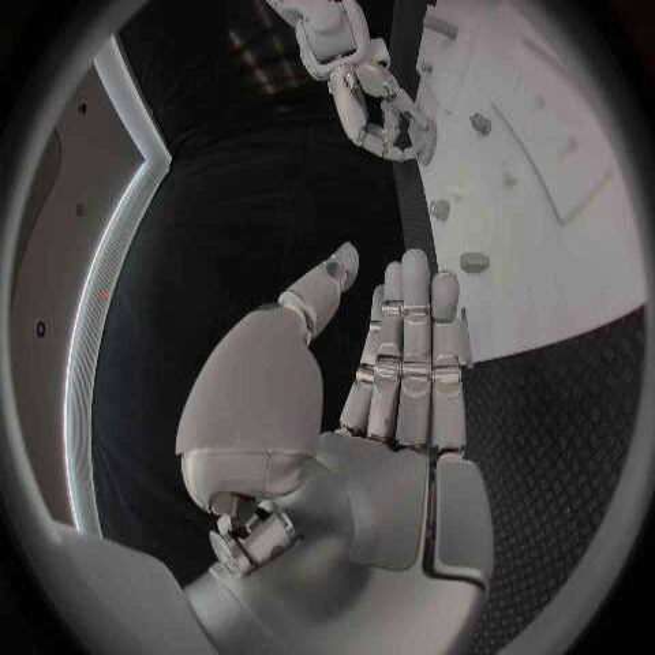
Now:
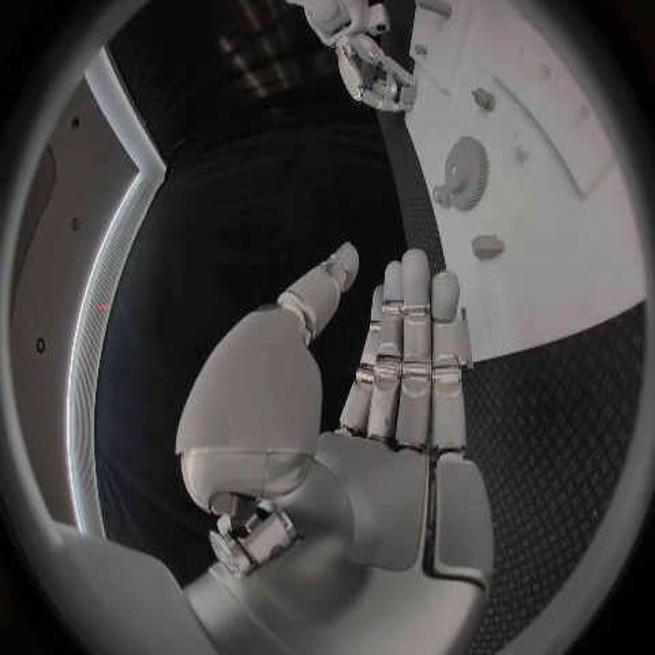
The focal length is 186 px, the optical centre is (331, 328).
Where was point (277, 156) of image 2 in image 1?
[281, 153]
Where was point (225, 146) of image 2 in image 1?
[230, 140]
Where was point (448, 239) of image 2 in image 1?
[442, 250]
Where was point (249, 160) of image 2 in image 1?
[253, 155]
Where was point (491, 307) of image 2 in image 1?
[477, 317]
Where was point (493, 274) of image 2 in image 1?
[479, 287]
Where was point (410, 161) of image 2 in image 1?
[410, 170]
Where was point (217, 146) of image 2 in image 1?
[222, 139]
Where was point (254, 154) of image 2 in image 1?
[258, 150]
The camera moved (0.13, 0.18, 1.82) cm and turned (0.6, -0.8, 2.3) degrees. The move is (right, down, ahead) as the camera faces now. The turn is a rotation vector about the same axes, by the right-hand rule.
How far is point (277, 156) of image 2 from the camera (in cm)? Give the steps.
Same point in image 1: (281, 153)
Lens distortion: too large to triangulate
Estimated depth ≈ 86.1 cm
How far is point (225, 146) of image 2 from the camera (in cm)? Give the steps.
Same point in image 1: (230, 140)
Lens distortion: too large to triangulate
Estimated depth ≈ 99.1 cm
